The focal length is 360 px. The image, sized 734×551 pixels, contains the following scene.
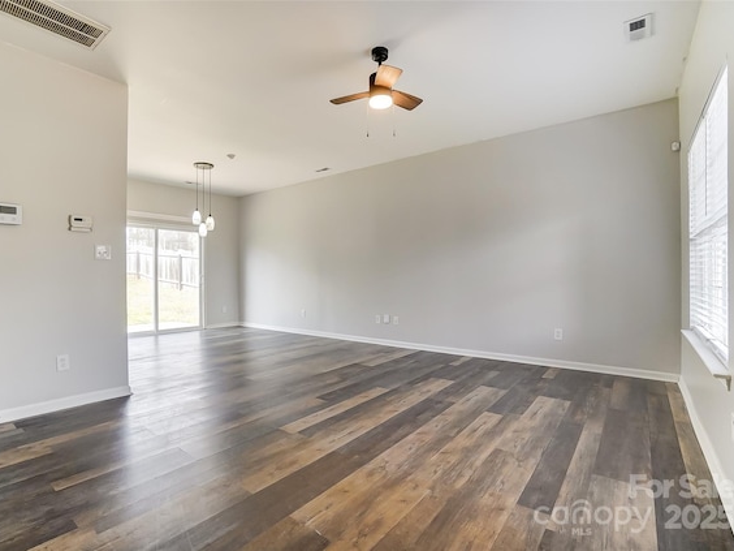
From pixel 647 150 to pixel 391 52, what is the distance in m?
2.87

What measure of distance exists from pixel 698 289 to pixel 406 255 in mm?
3233

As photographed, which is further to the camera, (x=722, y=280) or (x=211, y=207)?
(x=211, y=207)

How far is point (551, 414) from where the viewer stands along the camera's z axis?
2.90 meters

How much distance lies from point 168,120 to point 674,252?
5419 millimetres

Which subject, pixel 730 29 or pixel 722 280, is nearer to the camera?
pixel 730 29

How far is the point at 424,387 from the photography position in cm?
356

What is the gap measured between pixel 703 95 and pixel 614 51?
2.46 feet

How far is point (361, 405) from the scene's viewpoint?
3.04 meters

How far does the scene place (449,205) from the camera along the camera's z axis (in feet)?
16.7

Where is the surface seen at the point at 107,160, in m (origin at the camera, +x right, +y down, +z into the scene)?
(-2.30, -1.01, 3.10)

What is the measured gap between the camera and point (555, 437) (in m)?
2.51

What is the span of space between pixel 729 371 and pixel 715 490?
623 mm

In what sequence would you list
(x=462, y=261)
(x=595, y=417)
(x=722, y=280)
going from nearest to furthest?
1. (x=722, y=280)
2. (x=595, y=417)
3. (x=462, y=261)

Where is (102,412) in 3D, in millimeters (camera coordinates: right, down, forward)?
(-2105, 1084, 2774)

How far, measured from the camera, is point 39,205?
9.00 feet

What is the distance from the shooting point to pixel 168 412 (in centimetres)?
282

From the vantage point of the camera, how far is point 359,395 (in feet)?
10.8

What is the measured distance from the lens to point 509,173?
4626 millimetres

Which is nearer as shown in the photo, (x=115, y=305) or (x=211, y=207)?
(x=115, y=305)

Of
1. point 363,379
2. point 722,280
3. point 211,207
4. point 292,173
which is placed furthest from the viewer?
point 211,207

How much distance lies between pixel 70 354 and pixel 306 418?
6.73ft

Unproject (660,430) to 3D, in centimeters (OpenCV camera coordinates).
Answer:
(202, 107, 264)
